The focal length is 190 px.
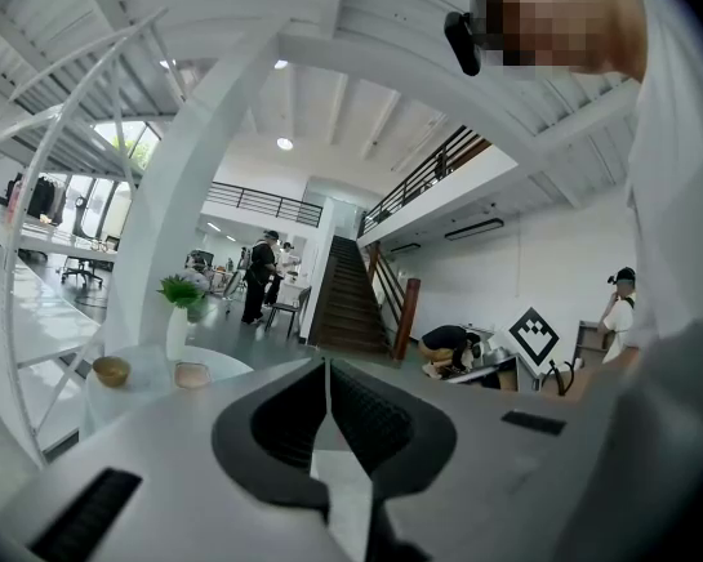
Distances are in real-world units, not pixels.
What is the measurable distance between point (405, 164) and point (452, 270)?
159.79 inches

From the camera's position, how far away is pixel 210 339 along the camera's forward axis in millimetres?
1824

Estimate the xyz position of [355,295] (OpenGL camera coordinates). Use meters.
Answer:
(0.078, -0.291, -3.810)

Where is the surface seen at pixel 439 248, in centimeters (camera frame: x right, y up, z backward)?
(181.5, 65.5, -387.4)

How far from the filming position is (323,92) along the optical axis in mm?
3591

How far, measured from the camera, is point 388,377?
8.8 cm

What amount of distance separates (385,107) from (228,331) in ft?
19.24

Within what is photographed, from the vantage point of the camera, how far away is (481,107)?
989mm

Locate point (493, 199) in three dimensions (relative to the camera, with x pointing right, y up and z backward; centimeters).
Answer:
(203.7, 110.9, -235.6)

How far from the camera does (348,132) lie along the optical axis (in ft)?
16.13

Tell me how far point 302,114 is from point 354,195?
2990mm

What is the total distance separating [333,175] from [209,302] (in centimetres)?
512.6

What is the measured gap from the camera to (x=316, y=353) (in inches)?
93.03

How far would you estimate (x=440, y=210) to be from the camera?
2.61 m

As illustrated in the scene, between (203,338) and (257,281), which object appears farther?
(257,281)

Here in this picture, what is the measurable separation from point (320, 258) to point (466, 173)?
2.16 metres

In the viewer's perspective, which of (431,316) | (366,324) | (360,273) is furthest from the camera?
(360,273)

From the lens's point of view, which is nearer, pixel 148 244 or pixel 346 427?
pixel 346 427

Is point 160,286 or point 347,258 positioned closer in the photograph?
point 160,286

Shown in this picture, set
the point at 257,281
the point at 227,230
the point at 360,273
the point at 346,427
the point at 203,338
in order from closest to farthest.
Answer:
the point at 346,427 < the point at 203,338 < the point at 257,281 < the point at 360,273 < the point at 227,230

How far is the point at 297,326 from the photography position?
3.02 meters

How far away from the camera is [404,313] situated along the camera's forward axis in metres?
2.90

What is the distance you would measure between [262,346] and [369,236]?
387.3 cm
